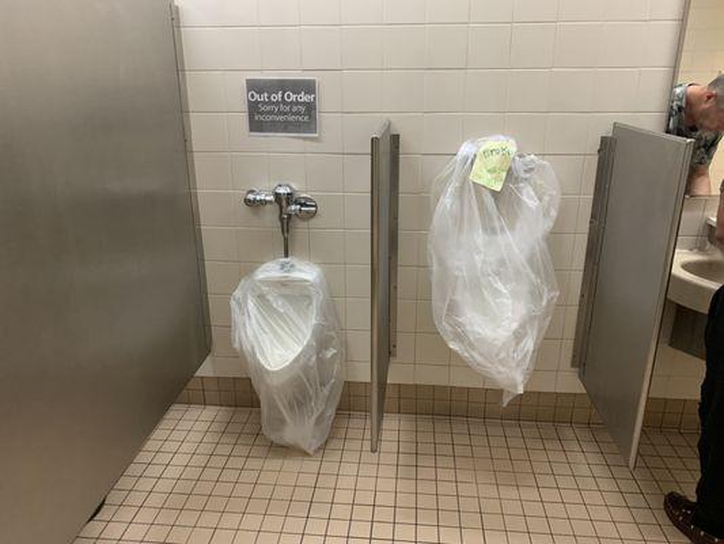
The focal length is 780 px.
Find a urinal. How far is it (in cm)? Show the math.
Location: (291, 350)
Opposite edges: (276, 260), (307, 452)
Size in the image = √((307 − 276)² + (452 − 260)²) = 194 px
Real size ≈ 68.5 cm
Depth = focal length × real size ÷ size in the image = 780 × 68.5 ÷ 194 = 275.4 cm
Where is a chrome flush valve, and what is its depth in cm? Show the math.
Location: (284, 207)
Opposite edges: (250, 189), (310, 218)
Size in the image = √((310 − 250)² + (218 − 189)²) = 67 px
Real size ≈ 23.4 cm
Depth = focal length × real size ÷ size in the image = 780 × 23.4 ÷ 67 = 272.4 cm
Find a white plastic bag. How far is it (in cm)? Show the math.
Location: (493, 264)
Opposite edges: (493, 136), (504, 403)
Size in the image = √((504 − 493)² + (403 − 136)²) = 267 px
Real size ≈ 86.2 cm
Depth = focal length × real size ÷ size in the image = 780 × 86.2 ÷ 267 = 251.8 cm
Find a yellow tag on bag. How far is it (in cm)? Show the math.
Location: (493, 163)
Opposite edges: (481, 184), (507, 140)
Size in the image = √((507 − 481)² + (184 − 140)²) = 51 px
Real size ≈ 16.2 cm
Depth = focal length × real size ÷ size in the image = 780 × 16.2 ÷ 51 = 247.8 cm
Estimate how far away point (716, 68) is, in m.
2.488
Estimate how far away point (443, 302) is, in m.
2.543
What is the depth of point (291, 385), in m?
2.671
